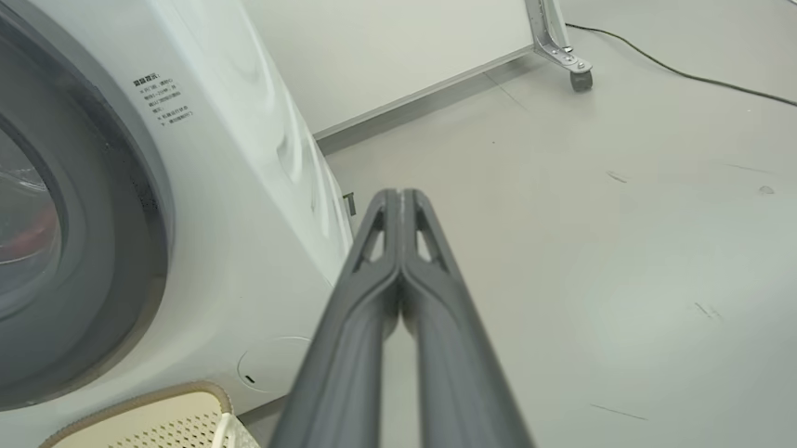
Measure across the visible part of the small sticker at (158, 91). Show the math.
Real size ≈ 4.2 cm
Opposite edges: (149, 74), (176, 122)
Size in pixels = sqrt((176 - 149)^2 + (122 - 74)^2) = 55 px
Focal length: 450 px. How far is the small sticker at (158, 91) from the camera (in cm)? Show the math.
Distance from the camera = focal length * real size / size in pixels = 450 * 4.2 / 55 = 34.4 cm
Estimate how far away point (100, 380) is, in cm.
50.0
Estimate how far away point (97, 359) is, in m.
0.441
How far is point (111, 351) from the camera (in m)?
0.438
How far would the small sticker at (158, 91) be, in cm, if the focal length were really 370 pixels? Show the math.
Distance from the camera = focal length * real size / size in pixels = 370 * 4.2 / 55 = 28.3 cm
